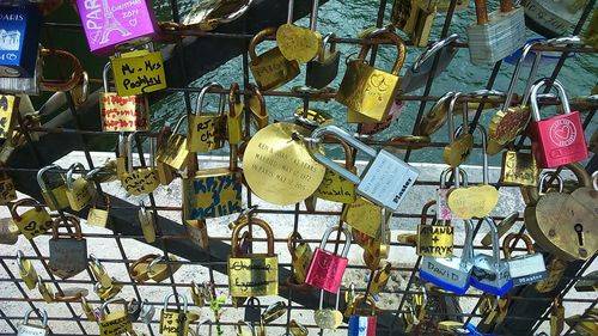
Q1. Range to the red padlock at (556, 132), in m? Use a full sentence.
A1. The red padlock at (556, 132) has a depth from the camera of 0.762 m.

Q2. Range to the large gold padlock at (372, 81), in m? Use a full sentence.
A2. The large gold padlock at (372, 81) has a depth from the camera of 0.718 m.

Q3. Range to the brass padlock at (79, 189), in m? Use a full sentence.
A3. The brass padlock at (79, 189) has a depth from the camera of 0.833 m.

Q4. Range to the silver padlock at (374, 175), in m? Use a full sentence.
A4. The silver padlock at (374, 175) has a depth from the camera of 0.740 m.

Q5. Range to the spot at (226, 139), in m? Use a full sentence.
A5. The spot at (226, 139) has a depth from the camera of 0.773 m.

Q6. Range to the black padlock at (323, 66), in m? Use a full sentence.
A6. The black padlock at (323, 66) has a depth from the camera of 0.749 m.

